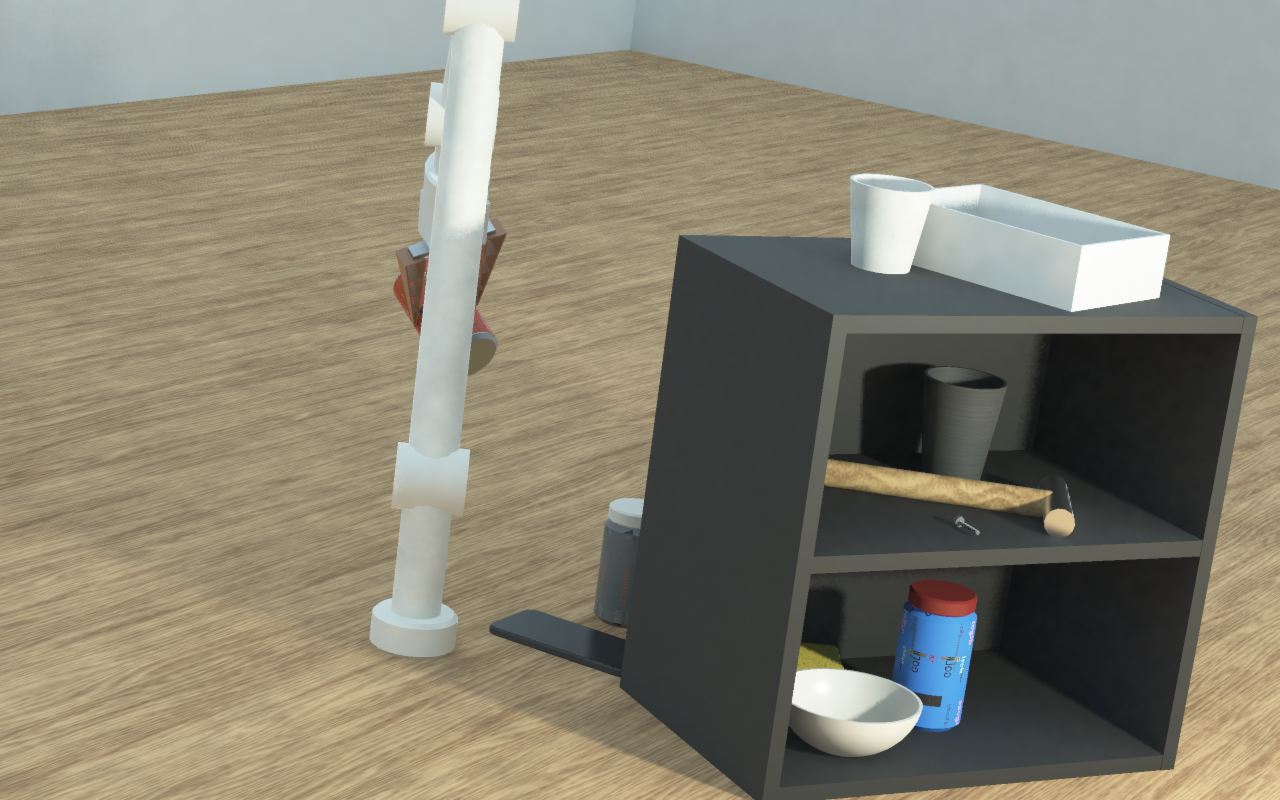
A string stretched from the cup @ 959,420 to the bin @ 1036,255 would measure 0.2m.
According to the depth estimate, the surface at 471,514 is 3.1m from the camera.
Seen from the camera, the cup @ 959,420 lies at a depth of 2.6m.
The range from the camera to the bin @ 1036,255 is 2.5m.
